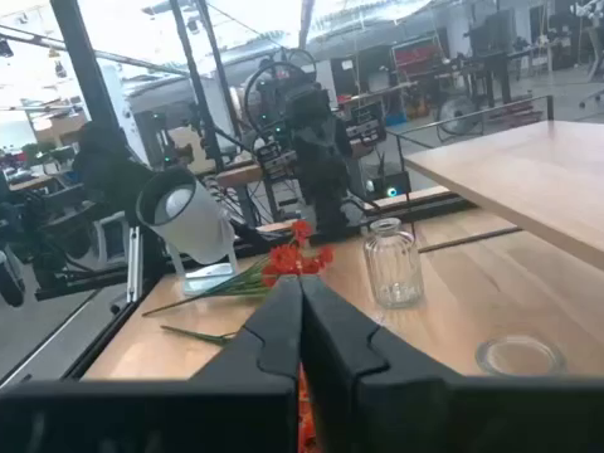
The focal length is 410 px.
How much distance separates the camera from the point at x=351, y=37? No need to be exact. around 3.82 m
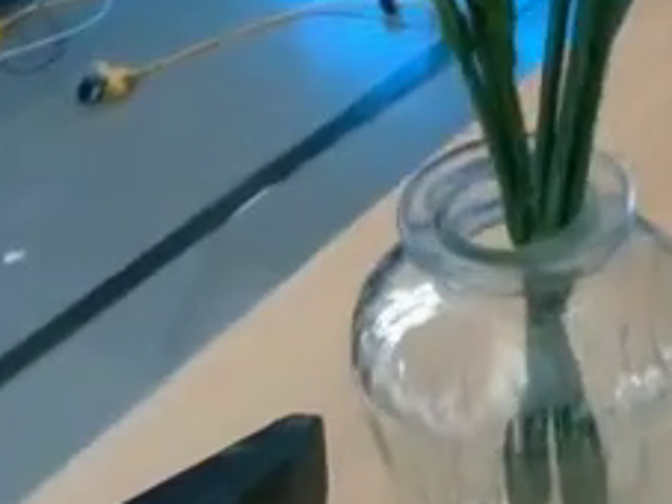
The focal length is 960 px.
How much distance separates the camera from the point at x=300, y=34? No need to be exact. around 2.95 m
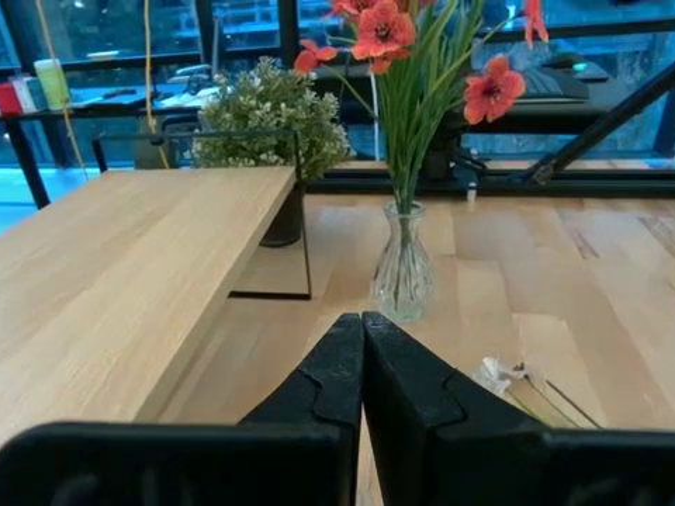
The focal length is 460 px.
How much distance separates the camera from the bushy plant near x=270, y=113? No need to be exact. around 0.49 m
